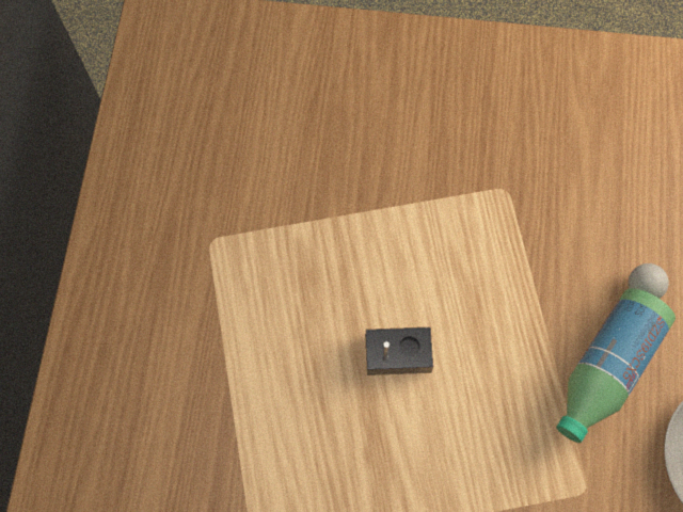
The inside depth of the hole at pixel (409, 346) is 1.5 cm.
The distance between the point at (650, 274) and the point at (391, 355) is 29.5 cm.
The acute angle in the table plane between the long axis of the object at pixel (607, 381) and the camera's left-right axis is 55 degrees.
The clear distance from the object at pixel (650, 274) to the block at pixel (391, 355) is 22.6 cm.
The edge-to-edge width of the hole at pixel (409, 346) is 2.2 cm.
